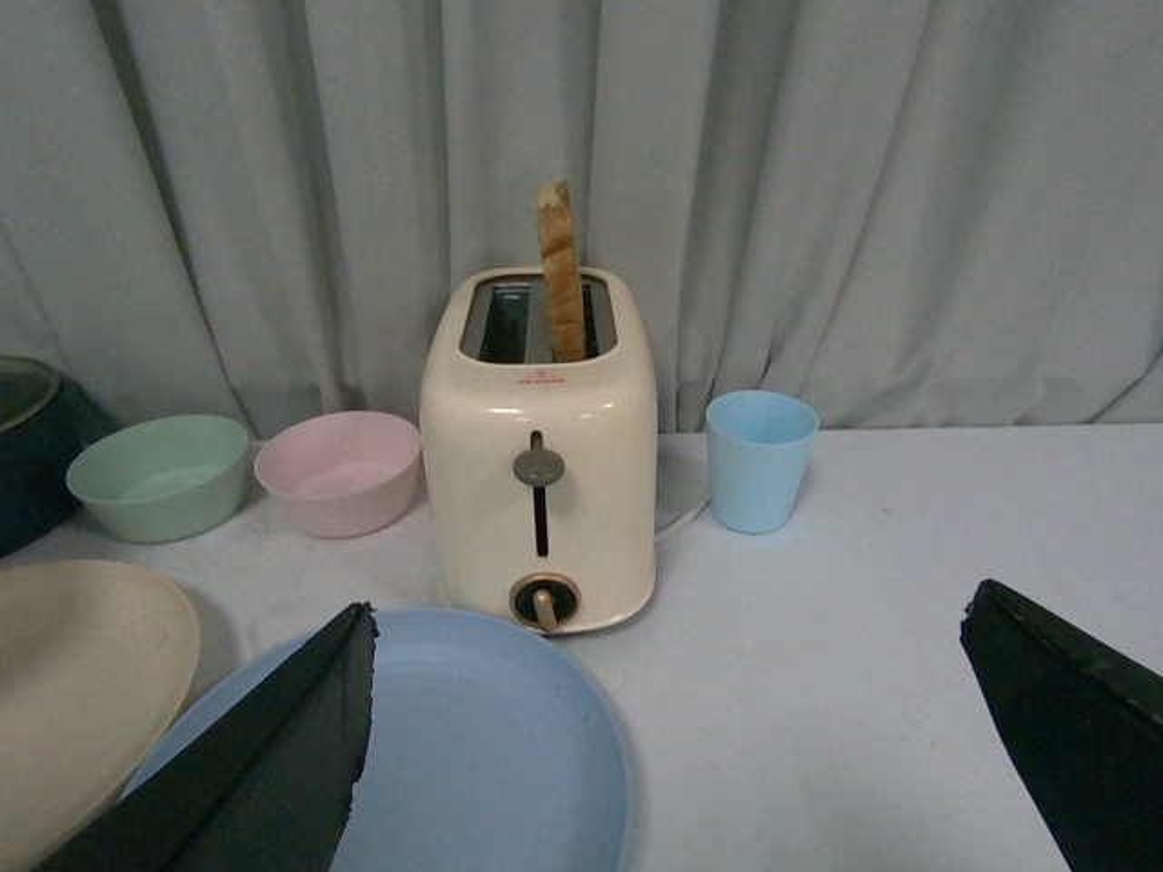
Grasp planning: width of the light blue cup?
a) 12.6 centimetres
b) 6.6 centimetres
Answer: b)
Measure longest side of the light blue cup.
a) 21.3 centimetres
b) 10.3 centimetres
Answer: b)
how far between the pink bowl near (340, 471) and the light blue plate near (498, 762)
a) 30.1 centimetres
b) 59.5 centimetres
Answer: a)
